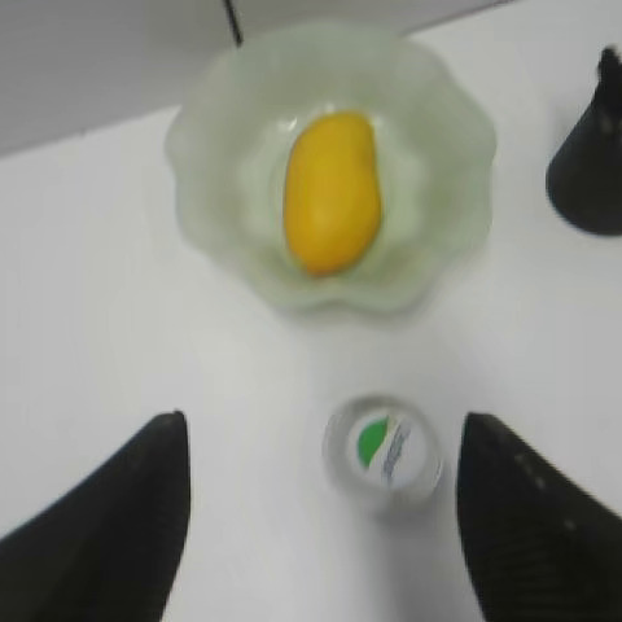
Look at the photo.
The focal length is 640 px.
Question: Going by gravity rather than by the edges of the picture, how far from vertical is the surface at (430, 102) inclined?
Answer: 27°.

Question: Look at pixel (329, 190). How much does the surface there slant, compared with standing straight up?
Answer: 88°.

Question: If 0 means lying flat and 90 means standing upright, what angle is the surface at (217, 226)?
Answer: 43°.

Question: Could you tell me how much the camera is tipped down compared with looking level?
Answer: 77°.

